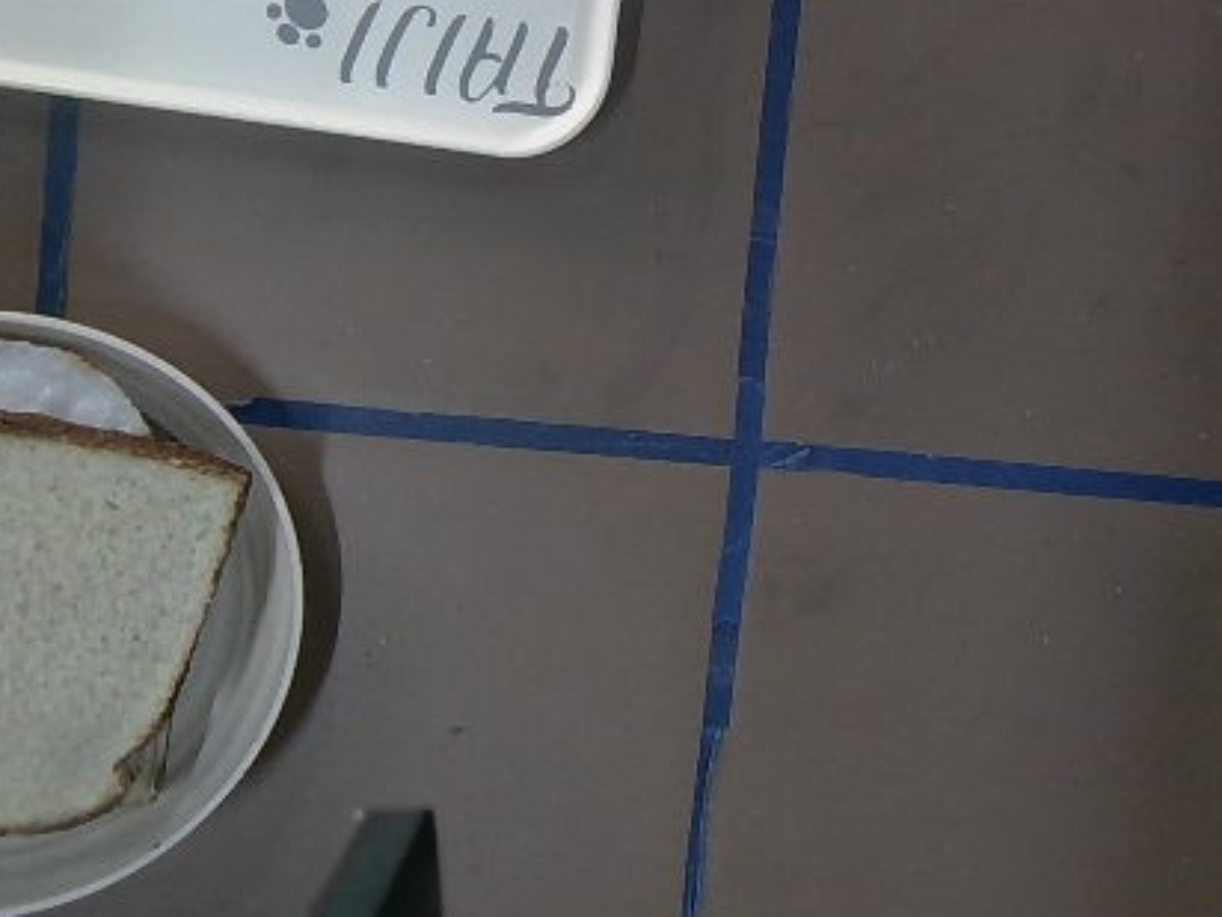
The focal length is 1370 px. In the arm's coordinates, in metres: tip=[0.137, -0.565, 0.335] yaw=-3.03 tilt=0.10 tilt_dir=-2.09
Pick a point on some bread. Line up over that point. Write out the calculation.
Bread: pixel (40, 556)
Where the gripper would land: (731, 482)
Offset right in the image ≈ -0.233 m
Offset up in the image ≈ -0.017 m
Image right, in the arm's axes = (cos(yaw), sin(yaw)) = (cos(-3.03), sin(-3.03)) = (-0.994, -0.111)
Image up, in the arm's axes = (-sin(yaw), cos(yaw)) = (0.111, -0.994)
Move = offset right × image right + offset up × image up = -0.233 × (-0.994, -0.111) + (-0.017) × (0.111, -0.994) = (0.230, 0.043) m
Target = tip + move = (0.137, -0.565) + (0.230, 0.043) = (0.367, -0.522) m
Length of the move = √(0.230² + 0.043²) = 0.234 m
Already lined up (within 0.02 m)? 0.234 ≥ 0.02, so no
